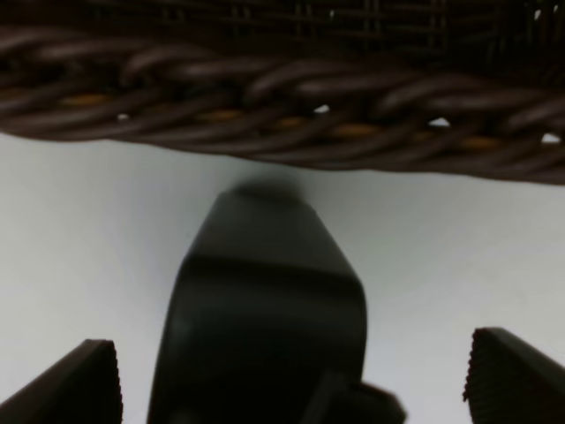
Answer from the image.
1. Alignment to the brown basket near (430, 86), two components please: lateral and vertical. Measure in millimeters.
right by 18 mm / up by 63 mm
